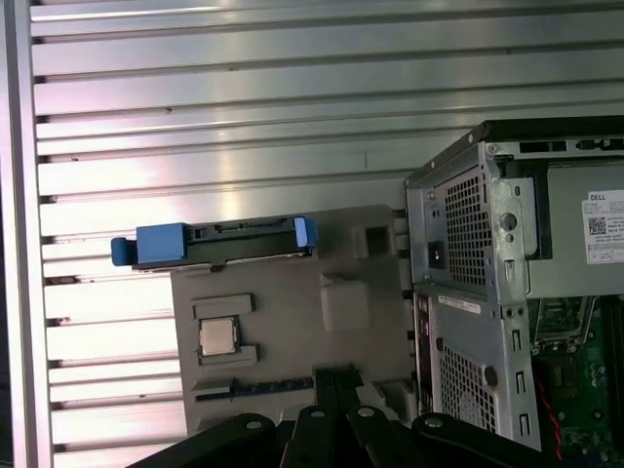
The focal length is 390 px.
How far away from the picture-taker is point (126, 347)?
0.372 meters

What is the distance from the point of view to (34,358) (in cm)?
36.8

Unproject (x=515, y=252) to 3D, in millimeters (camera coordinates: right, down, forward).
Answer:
(112, 7, 209)

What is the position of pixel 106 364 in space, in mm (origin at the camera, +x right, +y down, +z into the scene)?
(-197, 122, 372)

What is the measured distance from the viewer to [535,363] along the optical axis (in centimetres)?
35.9

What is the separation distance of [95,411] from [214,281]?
6.79 inches

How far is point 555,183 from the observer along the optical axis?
224 mm

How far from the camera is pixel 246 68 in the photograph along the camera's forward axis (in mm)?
387

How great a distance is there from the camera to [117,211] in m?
0.377

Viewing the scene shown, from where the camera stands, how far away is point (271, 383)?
362 millimetres

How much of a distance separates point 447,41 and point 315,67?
13.8cm

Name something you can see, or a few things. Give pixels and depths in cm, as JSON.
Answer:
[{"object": "disk", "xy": [214, 243], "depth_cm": 22.3}, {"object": "small chip", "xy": [218, 335], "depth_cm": 35.6}, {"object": "holder", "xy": [292, 331], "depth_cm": 36.8}]

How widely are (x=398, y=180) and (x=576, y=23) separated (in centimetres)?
25.2

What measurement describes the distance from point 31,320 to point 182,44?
0.309 metres

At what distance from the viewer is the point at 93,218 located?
37.7cm

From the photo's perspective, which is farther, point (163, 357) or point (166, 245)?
point (163, 357)

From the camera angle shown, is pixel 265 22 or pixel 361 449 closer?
pixel 361 449

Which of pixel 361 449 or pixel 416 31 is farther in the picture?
pixel 416 31
